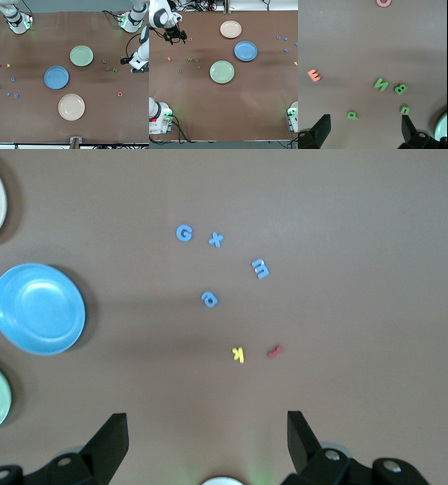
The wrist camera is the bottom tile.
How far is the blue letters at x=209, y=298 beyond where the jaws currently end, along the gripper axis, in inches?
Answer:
16.8
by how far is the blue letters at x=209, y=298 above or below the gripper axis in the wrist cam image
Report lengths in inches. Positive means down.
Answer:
-2.1
